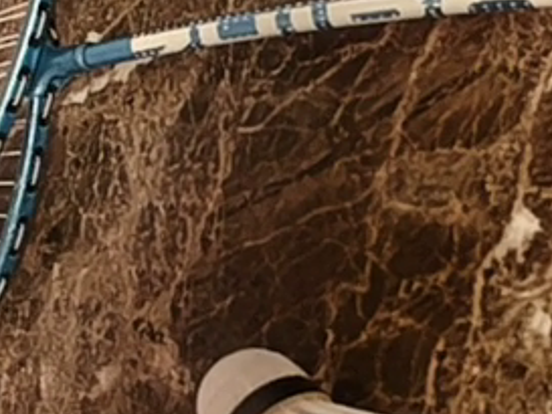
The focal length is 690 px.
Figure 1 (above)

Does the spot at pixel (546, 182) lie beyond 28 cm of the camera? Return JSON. {"answer": false}
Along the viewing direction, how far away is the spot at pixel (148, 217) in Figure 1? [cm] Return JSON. {"answer_cm": 18.5}
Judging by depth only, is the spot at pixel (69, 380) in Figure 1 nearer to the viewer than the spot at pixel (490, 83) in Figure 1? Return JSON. {"answer": false}
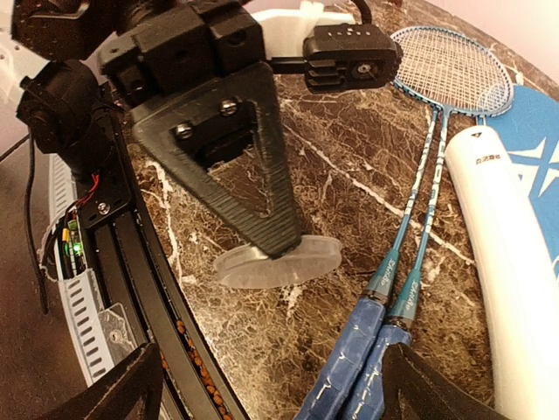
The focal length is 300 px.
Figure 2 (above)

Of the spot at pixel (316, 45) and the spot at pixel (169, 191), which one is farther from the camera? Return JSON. {"answer": "spot at pixel (169, 191)"}
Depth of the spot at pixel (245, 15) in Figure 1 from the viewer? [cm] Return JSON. {"answer_cm": 15.2}
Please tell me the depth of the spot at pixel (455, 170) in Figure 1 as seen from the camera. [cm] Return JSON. {"answer_cm": 14.0}
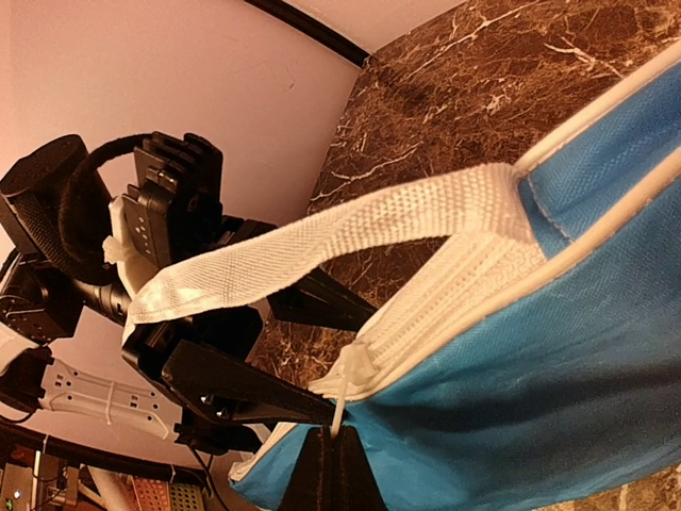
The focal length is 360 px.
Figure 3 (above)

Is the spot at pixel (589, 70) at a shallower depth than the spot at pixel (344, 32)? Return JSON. {"answer": true}
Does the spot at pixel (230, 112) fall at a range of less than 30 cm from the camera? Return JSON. {"answer": false}
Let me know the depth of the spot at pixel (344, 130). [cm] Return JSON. {"answer_cm": 67.0}
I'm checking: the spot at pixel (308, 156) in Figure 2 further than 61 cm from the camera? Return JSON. {"answer": false}
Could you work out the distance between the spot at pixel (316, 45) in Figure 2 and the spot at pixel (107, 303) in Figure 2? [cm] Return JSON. {"answer_cm": 27.7}
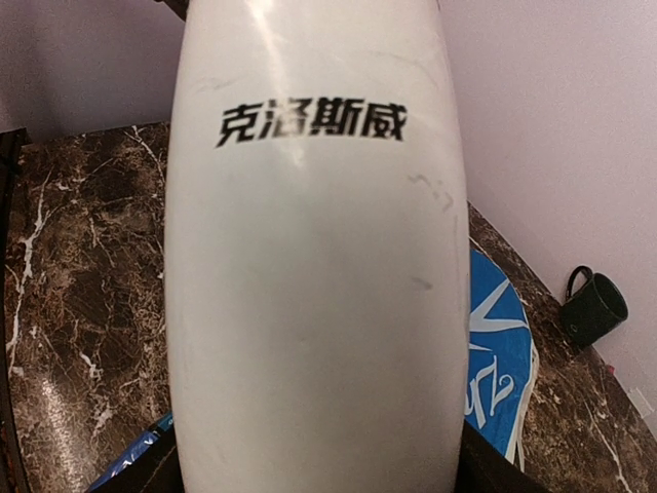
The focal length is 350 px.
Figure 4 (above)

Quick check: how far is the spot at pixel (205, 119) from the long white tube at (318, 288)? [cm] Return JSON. {"answer_cm": 3.2}
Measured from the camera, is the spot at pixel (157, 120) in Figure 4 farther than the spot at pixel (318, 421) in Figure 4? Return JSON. {"answer": true}
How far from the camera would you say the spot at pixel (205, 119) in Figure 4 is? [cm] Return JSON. {"answer_cm": 5.2}
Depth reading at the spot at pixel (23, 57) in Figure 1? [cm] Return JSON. {"answer_cm": 18.6}
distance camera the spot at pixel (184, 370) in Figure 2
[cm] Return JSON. {"answer_cm": 21.6}
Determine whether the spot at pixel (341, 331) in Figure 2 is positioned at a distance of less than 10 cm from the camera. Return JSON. {"answer": false}
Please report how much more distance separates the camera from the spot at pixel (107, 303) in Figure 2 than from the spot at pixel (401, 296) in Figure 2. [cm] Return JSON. {"answer_cm": 4.6}
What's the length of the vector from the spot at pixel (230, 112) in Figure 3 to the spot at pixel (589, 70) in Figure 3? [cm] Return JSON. {"answer_cm": 60.8}
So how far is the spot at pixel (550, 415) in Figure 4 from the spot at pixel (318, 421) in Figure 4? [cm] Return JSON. {"answer_cm": 44.0}
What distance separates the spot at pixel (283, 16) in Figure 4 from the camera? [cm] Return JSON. {"answer_cm": 5.0}
